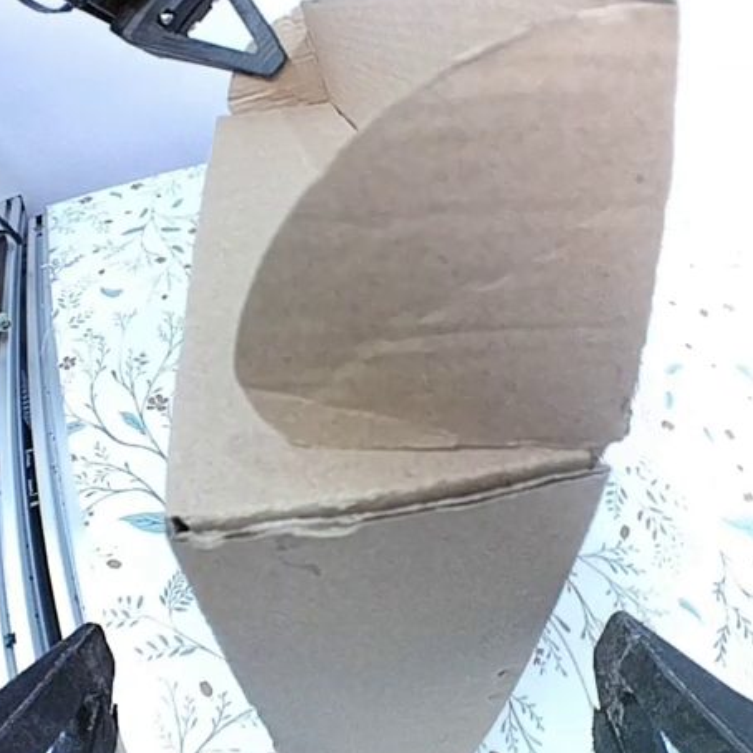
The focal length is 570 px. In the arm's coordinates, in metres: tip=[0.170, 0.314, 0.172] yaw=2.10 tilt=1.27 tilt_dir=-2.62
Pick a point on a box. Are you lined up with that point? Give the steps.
Box: at (432, 233)
Going straight down, the gripper lands at: (354, 658)
Gap right in the picture ≈ 0.008 m
Gap up in the picture ≈ 0.015 m
Picture right, in the arm's axes = (cos(yaw), sin(yaw)) = (cos(2.10), sin(2.10)) = (-0.505, 0.863)
Picture up, in the arm's axes = (-sin(yaw), cos(yaw)) = (-0.863, -0.505)
Move = gap right × picture right + gap up × picture up = 0.008 × (-0.505, 0.863) + 0.015 × (-0.863, -0.505) = (-0.017, -0.001) m
New position = tip + move = (0.170, 0.314) + (-0.017, -0.001) = (0.153, 0.313) m
Distance to move = √((-0.017)² + (-0.001)²) = 0.017 m
Lined up (within 0.02 m)? 0.017 < 0.02, so yes
